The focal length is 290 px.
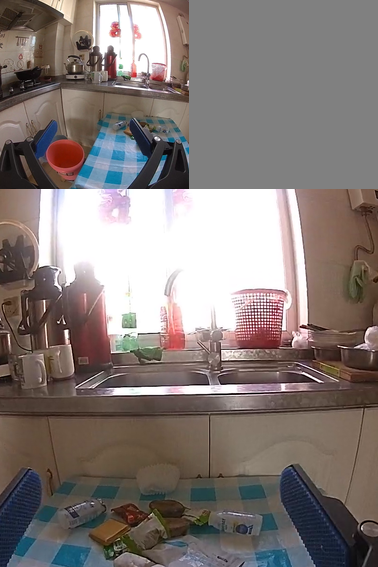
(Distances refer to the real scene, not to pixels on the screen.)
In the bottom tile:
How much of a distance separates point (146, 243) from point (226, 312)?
1.592 feet

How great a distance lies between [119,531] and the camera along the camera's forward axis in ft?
1.48

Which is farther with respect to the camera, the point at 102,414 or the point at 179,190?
the point at 179,190

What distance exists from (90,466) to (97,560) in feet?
1.08

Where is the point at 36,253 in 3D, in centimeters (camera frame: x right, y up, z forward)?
(-62.4, 52.9, 102.9)

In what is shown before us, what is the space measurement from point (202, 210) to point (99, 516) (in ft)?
4.16

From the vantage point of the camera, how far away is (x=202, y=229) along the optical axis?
3.979ft

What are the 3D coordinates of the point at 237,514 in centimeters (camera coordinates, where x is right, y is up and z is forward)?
(9.0, -23.9, 47.5)

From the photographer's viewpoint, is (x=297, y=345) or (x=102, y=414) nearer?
(x=102, y=414)

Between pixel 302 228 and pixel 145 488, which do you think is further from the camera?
pixel 302 228

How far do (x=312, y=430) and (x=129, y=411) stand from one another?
0.44m

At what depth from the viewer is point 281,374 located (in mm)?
974

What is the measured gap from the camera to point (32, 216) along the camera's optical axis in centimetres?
105.3

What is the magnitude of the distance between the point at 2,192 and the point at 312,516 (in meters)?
1.64

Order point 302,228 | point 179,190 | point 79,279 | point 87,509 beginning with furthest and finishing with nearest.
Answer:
1. point 179,190
2. point 302,228
3. point 79,279
4. point 87,509

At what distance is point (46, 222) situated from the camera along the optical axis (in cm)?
112.6

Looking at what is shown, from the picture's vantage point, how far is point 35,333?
0.99m

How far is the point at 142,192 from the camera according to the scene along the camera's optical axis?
1186 mm

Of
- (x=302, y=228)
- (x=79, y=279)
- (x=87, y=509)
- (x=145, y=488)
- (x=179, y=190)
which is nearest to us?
(x=87, y=509)

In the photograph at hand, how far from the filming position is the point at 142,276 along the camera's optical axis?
1.25 m

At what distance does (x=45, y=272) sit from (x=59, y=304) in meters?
0.15

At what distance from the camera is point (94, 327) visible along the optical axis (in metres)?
1.01

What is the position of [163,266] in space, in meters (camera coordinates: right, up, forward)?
(-0.106, 0.498, 1.237)
